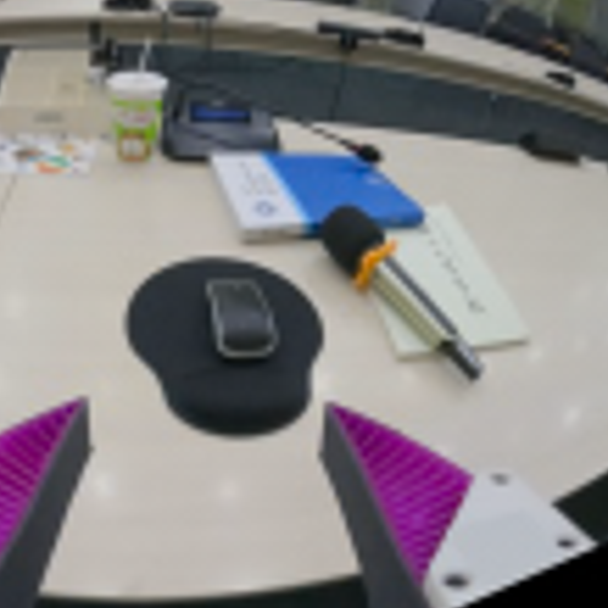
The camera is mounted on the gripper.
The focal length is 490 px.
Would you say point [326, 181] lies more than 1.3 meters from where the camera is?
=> no
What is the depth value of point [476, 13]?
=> approx. 3.101 meters
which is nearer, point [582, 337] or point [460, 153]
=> point [582, 337]
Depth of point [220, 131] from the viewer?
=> approx. 0.779 meters
